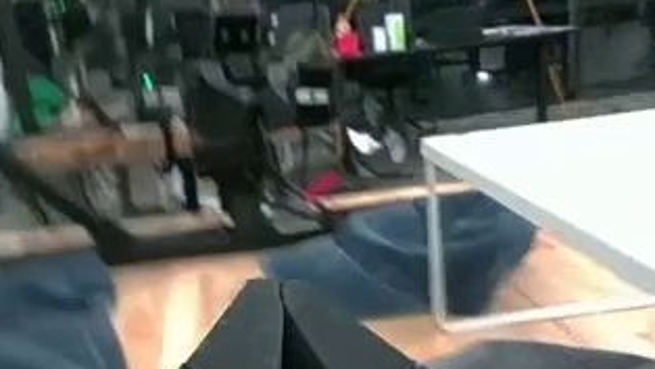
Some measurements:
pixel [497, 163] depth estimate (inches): 18.7
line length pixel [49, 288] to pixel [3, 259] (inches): 8.3
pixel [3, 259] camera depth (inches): 30.0
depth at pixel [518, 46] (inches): 178.0
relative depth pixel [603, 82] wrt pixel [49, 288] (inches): 158.1
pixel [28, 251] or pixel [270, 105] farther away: pixel [28, 251]
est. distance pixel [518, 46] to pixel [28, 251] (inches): 163.4
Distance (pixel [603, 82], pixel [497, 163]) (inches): 176.6
